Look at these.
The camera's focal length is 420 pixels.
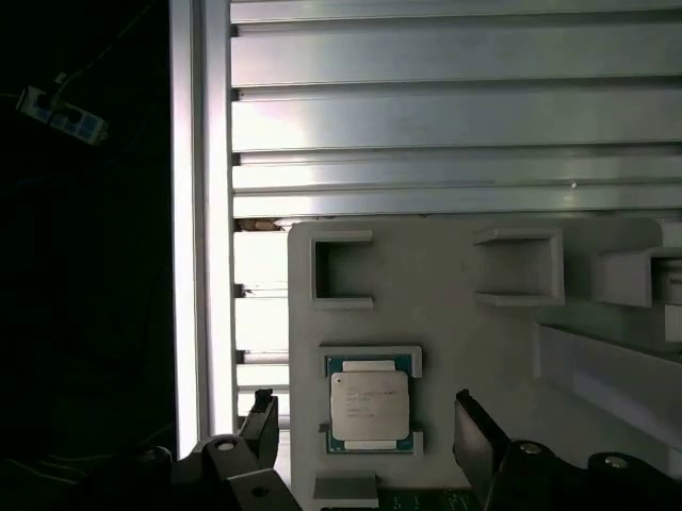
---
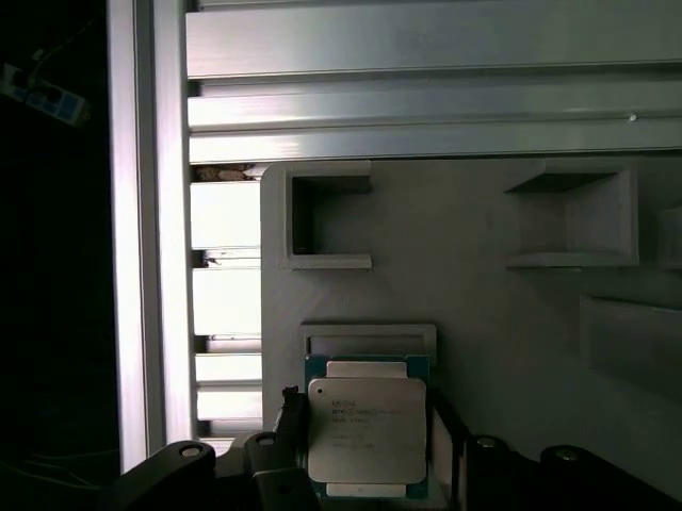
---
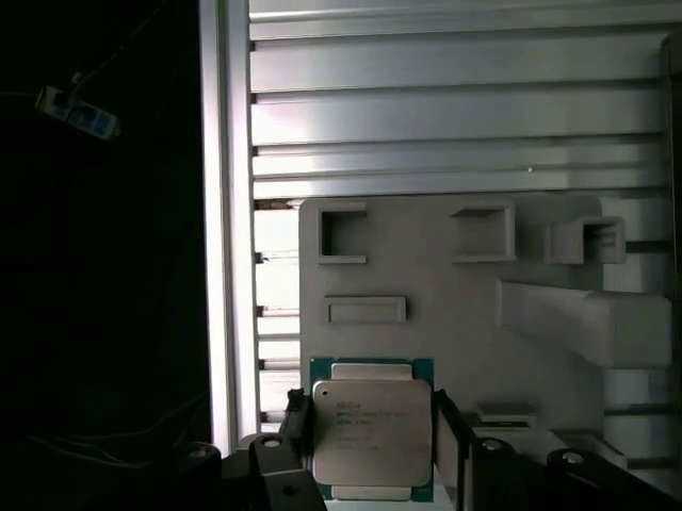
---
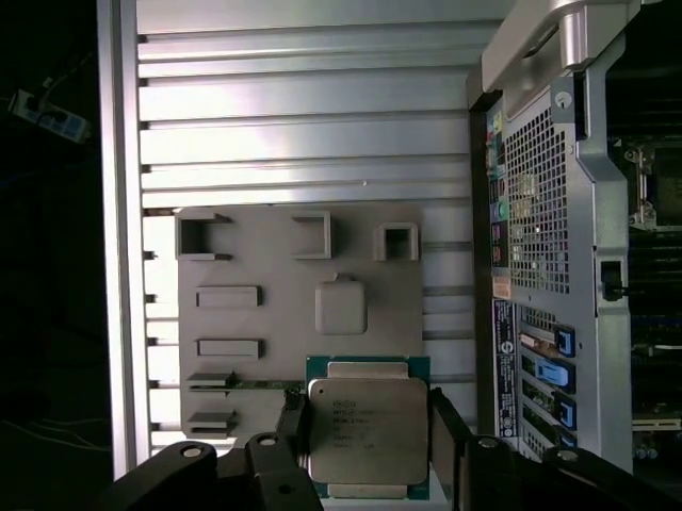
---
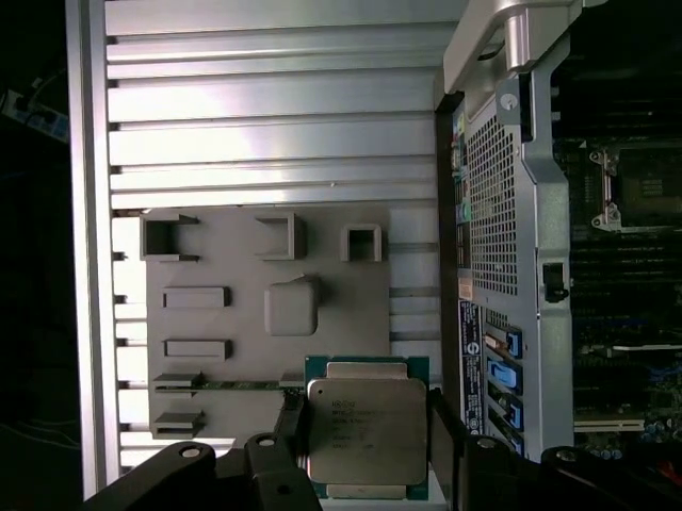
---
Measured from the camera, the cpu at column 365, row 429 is 6 inches away.
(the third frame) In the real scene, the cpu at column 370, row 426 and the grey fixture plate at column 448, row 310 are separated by 7 inches, point to point.
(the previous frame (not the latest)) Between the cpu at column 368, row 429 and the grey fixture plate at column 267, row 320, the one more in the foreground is the cpu.
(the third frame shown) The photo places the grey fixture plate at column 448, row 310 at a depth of 12 inches.
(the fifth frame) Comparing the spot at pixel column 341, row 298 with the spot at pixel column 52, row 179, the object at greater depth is the spot at pixel column 52, row 179.
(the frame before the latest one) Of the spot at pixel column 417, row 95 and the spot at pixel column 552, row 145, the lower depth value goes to the spot at pixel column 552, row 145.
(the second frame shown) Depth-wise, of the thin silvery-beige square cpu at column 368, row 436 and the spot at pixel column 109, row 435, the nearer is the thin silvery-beige square cpu at column 368, row 436.
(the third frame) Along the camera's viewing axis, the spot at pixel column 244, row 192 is 12 inches out.
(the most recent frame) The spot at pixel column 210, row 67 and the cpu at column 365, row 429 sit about 14 inches from each other.
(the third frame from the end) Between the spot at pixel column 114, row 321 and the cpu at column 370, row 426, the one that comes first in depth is the cpu at column 370, row 426.
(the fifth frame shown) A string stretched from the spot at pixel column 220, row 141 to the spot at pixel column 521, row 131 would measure 10 inches.
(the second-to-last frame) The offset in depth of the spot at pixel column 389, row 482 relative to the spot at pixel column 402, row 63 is -9 inches.
